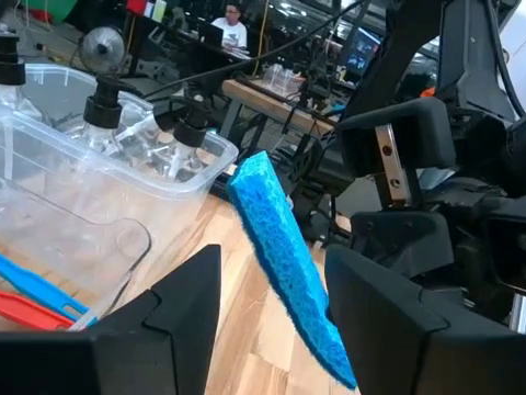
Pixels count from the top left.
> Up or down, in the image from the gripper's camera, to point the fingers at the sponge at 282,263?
down
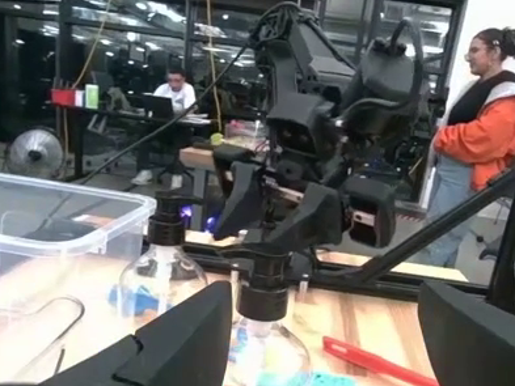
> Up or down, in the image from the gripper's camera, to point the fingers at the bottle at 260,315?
down
